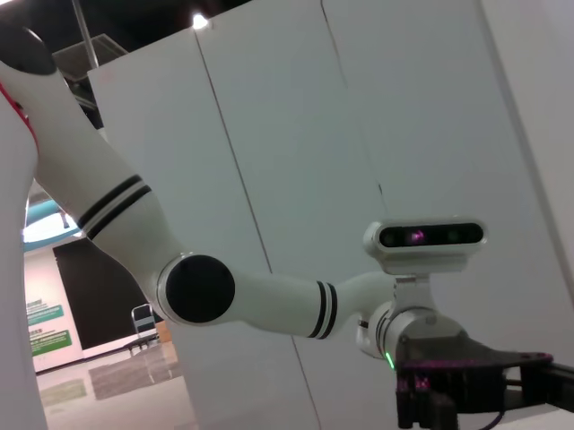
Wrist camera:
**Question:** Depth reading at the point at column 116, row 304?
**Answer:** 5.43 metres

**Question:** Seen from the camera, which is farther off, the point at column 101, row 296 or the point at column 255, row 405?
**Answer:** the point at column 101, row 296

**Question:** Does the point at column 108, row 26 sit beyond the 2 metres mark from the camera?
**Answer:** yes

